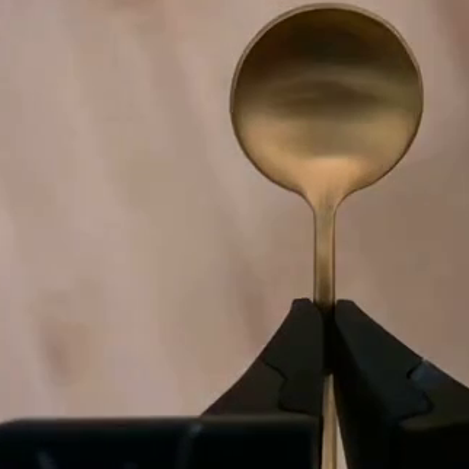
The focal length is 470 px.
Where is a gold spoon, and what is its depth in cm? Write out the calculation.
Pixel: (326, 83)
Edges: (232, 111), (377, 179)
Size in the image = √((377 - 232)² + (179 - 111)²) = 160 px
Actual size ≈ 3.5 cm
Distance from the camera = focal length × actual size / size in the image = 470 × 3.5 / 160 = 10.3 cm
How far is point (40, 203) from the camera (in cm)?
20.4
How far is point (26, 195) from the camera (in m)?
0.205
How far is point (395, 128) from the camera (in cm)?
10.4
